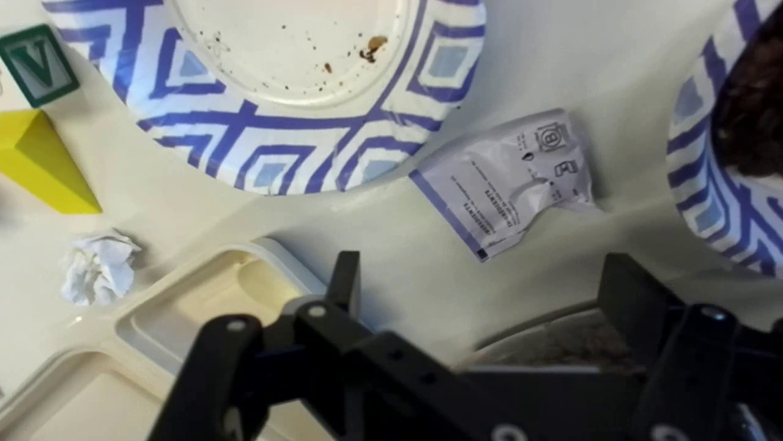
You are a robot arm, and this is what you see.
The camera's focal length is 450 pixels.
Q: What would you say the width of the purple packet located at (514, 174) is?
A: ~74 mm
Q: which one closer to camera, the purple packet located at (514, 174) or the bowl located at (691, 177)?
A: the bowl
